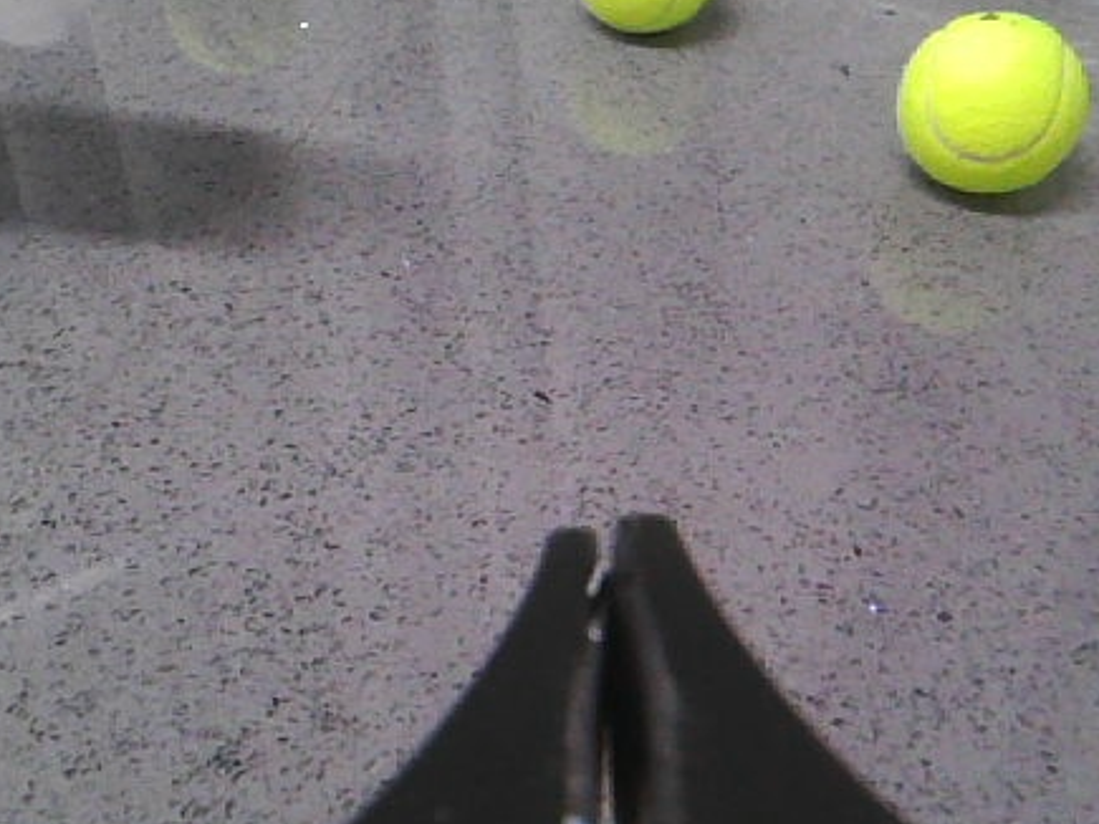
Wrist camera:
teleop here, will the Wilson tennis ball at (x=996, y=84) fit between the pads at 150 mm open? Yes
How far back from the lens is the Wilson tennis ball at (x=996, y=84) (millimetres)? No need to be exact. 439 mm
